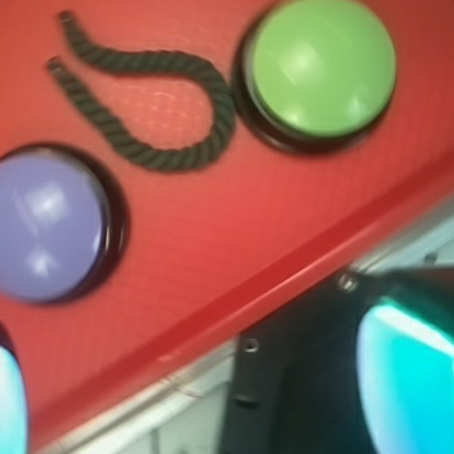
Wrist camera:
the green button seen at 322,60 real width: 7.4 cm.
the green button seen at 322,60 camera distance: 22.8 cm.
